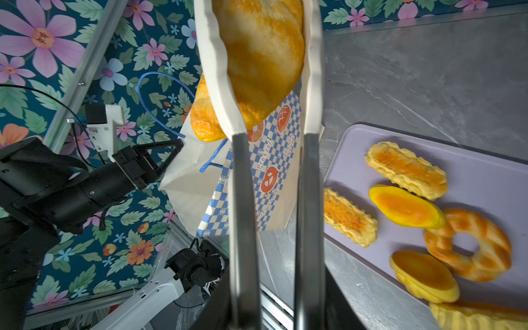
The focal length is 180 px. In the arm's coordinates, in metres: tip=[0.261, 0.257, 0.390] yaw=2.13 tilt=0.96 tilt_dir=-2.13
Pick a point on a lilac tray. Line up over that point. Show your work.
Lilac tray: at (486, 180)
Going straight down, the gripper lands at: (365, 241)
Error right in the image ≈ 0.207 m
Error up in the image ≈ 0.095 m
Image right, in the arm's axes = (cos(yaw), sin(yaw)) = (cos(2.13), sin(2.13)) = (-0.531, 0.848)
Image up, in the arm's axes = (-sin(yaw), cos(yaw)) = (-0.848, -0.531)
Move = error right × image right + error up × image up = 0.207 × (-0.531, 0.848) + 0.095 × (-0.848, -0.531) = (-0.190, 0.125) m
Target = tip + move = (0.261, 0.257) + (-0.190, 0.125) = (0.071, 0.382) m
Length of the move = √((-0.190)² + 0.125²) = 0.227 m
Lined up to begin with (within 0.02 m)? 0.227 ≥ 0.02, so no
